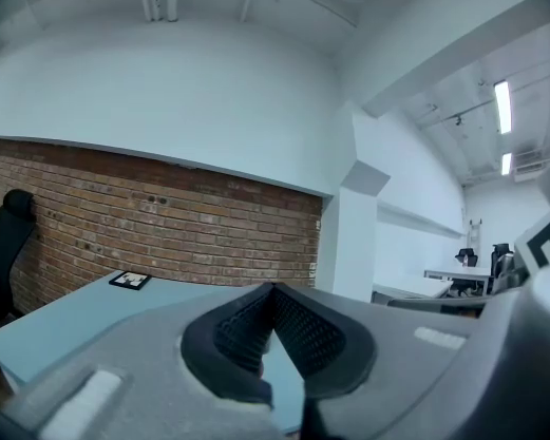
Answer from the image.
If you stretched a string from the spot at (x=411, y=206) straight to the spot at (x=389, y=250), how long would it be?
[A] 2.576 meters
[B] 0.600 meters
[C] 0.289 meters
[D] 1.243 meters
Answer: B
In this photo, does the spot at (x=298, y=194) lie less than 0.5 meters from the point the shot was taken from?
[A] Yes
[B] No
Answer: B
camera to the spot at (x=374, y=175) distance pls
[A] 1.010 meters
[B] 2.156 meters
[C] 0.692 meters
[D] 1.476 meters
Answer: A
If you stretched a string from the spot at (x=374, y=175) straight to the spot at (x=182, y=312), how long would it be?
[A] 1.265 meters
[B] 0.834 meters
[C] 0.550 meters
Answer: A
